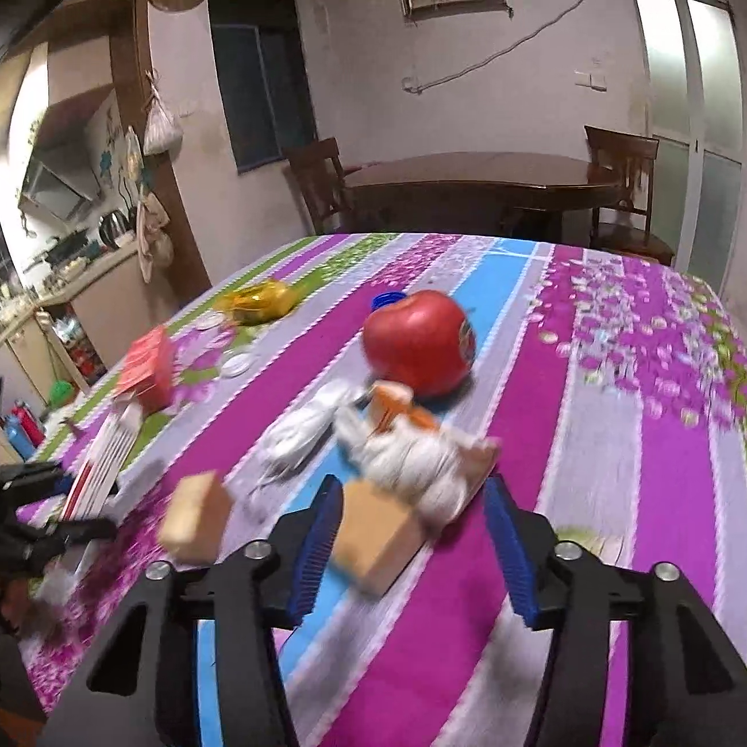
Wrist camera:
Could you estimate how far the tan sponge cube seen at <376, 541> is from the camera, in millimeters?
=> 139 mm
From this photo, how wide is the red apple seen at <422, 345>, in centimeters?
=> 7 cm
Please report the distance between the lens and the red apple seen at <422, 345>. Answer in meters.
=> 0.21 m
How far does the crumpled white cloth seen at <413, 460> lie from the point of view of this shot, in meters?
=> 0.15 m
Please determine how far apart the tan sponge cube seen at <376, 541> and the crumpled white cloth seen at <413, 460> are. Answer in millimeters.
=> 38 mm
